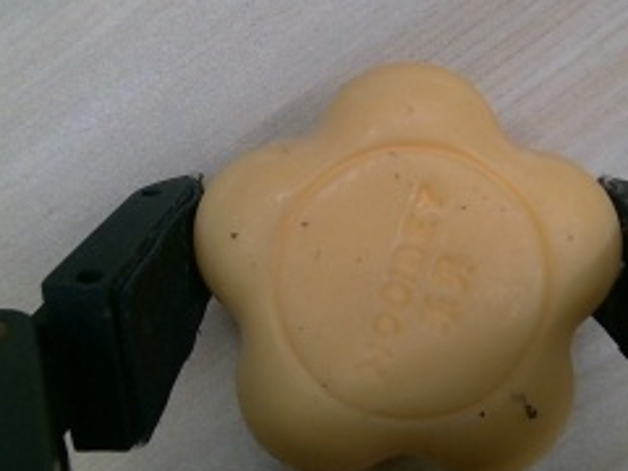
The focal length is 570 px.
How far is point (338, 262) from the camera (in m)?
0.071
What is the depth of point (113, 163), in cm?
11.4
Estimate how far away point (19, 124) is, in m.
0.114
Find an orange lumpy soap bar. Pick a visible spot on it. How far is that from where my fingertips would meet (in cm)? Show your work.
Where the fingertips would meet: pixel (414, 225), depth ≈ 11.2 cm
Orange lumpy soap bar: pixel (406, 244), depth ≈ 7.0 cm
Ahead = object depth − fingertip depth = 7.0 − 11.2 = -4.2 cm
Right of the fingertips ≈ -0.5 cm
Down from the fingertips ≈ 0.2 cm
Straight-line distance = √(ahead² + right² + down²) = √((-4.2)² + (-0.5)² + 0.2²) = 4.2 cm
